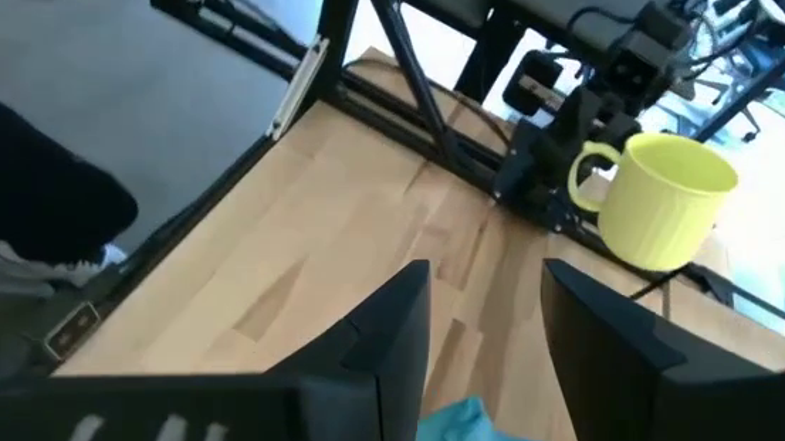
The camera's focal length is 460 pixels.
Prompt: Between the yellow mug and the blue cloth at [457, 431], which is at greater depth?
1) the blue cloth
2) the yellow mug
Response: 1

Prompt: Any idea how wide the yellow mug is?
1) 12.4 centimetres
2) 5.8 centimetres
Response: 1

